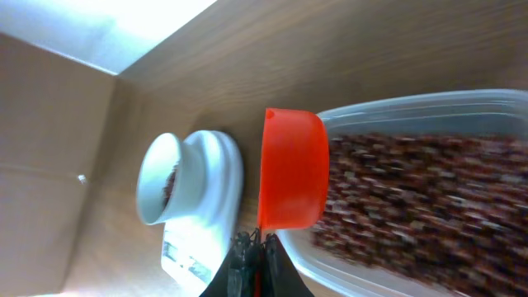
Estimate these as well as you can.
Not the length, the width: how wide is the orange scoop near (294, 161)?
about 0.028 m
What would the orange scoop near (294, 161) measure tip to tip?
about 0.051 m
